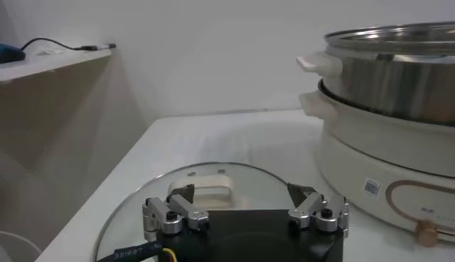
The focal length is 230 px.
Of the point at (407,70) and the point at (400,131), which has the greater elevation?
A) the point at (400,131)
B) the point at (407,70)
B) the point at (407,70)

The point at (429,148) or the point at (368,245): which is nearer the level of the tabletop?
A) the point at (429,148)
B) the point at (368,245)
B) the point at (368,245)

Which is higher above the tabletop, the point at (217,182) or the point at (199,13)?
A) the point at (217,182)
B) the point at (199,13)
B) the point at (199,13)

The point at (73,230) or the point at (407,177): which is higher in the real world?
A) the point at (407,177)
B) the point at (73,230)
A) the point at (407,177)

